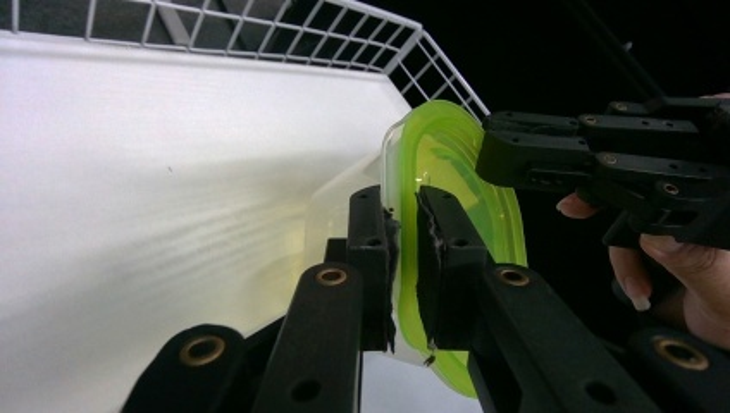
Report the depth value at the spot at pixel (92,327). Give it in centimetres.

11.7cm

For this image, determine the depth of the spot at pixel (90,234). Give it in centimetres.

13.1cm

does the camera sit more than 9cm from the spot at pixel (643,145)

yes

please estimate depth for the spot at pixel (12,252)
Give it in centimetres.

11.6cm

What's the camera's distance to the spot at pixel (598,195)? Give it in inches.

5.8in

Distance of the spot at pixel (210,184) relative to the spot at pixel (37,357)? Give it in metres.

0.089m

